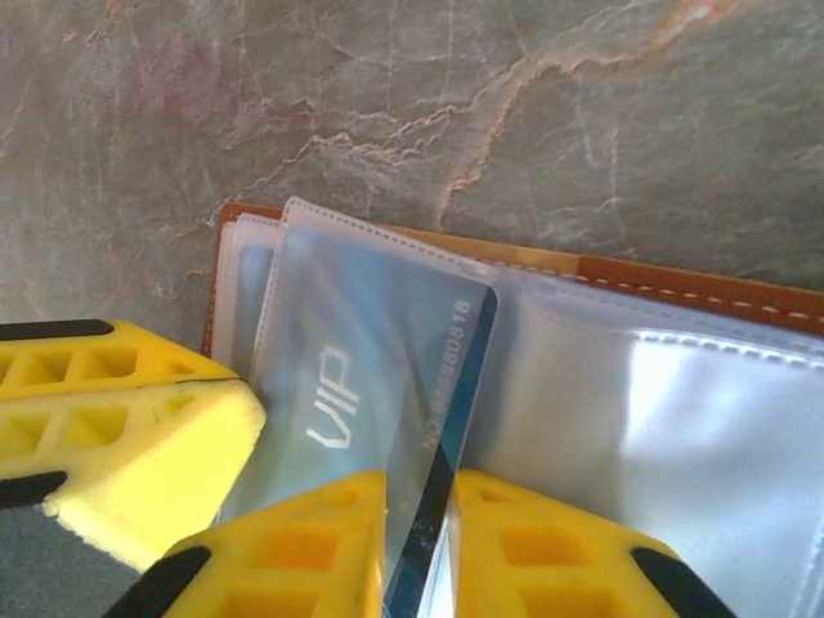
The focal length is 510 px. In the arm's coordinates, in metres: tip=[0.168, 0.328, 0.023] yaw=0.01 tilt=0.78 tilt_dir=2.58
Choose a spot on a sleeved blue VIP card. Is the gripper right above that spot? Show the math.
Sleeved blue VIP card: pixel (374, 361)
Where the gripper would land: (419, 494)
Error right in the picture ≈ -0.009 m
Error up in the picture ≈ 0.025 m
Picture right, in the arm's axes = (cos(yaw), sin(yaw)) = (cos(0.01), sin(0.01)) = (1.000, 0.010)
Picture up, in the arm's axes = (-sin(yaw), cos(yaw)) = (-0.010, 1.000)
Move = error right · picture right + error up · picture up = -0.009 · (1.000, 0.010) + 0.025 · (-0.010, 1.000) = (-0.009, 0.025) m
Target = tip + move = (0.168, 0.328) + (-0.009, 0.025) = (0.159, 0.353) m
Length of the move = √((-0.009)² + 0.025²) = 0.027 m
Lined up (within 0.02 m)? 0.027 ≥ 0.02, so no
